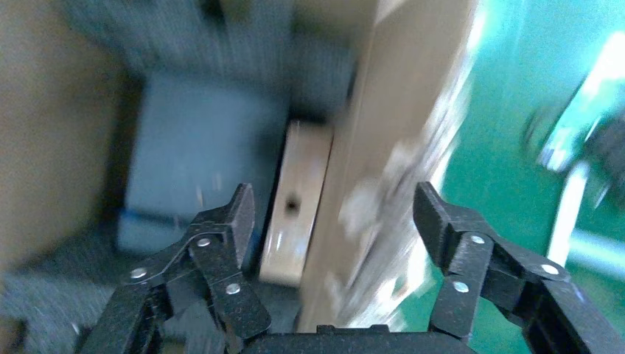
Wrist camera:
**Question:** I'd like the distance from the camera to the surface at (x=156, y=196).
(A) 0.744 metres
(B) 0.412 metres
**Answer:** (B)

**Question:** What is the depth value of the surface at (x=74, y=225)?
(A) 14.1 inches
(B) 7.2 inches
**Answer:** (A)

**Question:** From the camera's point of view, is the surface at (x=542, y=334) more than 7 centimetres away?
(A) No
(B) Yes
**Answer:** (B)

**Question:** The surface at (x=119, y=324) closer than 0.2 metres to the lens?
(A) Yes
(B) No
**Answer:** (A)

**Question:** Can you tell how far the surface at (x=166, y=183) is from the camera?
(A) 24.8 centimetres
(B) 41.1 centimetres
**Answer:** (B)

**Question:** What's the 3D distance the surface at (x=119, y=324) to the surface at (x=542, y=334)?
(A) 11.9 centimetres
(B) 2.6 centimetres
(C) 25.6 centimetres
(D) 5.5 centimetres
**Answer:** (A)

